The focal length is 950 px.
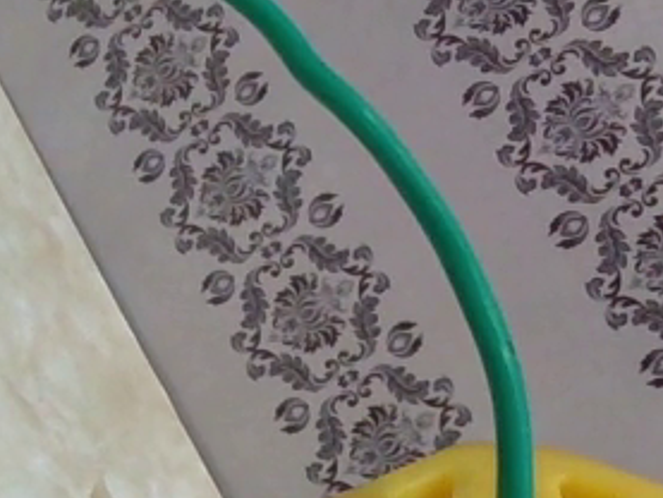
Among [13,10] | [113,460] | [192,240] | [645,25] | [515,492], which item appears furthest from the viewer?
[13,10]

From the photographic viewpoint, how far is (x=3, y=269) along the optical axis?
37.5 centimetres

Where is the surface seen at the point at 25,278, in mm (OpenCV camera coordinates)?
(-113, 10, 381)

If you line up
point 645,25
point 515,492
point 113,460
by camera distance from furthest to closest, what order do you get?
1. point 113,460
2. point 645,25
3. point 515,492

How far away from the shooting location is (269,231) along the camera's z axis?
0.391 metres

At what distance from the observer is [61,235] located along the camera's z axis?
0.411 meters

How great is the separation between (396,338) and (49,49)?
0.658 feet

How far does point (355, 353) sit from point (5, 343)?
0.406 feet

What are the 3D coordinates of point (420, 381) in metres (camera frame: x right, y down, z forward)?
(0.035, 0.050, 0.368)

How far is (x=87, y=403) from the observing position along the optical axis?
1.212 ft

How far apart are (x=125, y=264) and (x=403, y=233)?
12.3 centimetres

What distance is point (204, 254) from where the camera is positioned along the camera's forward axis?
40.3 centimetres

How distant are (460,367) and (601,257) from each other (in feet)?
0.225

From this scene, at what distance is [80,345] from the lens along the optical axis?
38.3 centimetres

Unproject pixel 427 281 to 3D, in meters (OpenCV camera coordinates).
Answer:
(0.037, 0.012, 0.365)

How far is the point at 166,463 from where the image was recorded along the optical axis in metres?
0.384

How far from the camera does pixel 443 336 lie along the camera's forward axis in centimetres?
36.4

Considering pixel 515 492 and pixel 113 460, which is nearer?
pixel 515 492

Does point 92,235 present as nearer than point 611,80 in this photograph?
No

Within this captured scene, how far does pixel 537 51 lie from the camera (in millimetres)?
344

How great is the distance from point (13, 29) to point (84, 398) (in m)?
0.173

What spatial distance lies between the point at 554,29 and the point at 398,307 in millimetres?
122

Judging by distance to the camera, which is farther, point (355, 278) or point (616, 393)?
point (355, 278)
